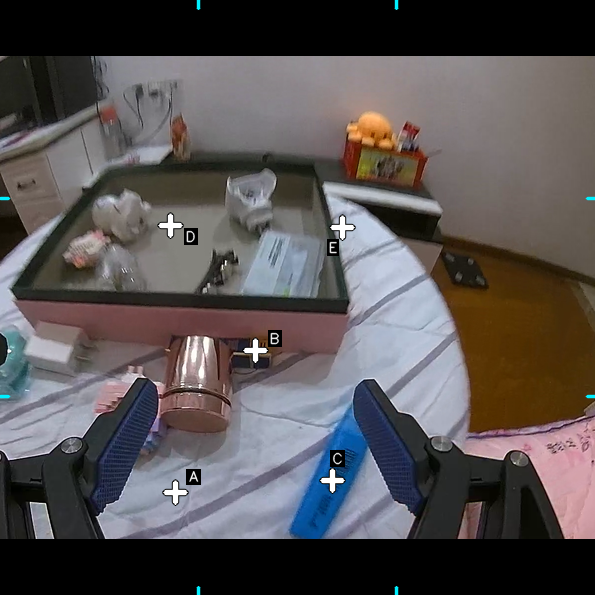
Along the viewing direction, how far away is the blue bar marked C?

around 6.3 inches

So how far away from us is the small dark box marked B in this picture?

around 8.4 inches

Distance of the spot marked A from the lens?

around 5.9 inches

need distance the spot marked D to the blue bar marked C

around 12.2 inches

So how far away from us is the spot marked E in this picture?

around 14.0 inches

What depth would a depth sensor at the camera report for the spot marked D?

around 13.0 inches

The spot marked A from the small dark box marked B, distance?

around 4.5 inches

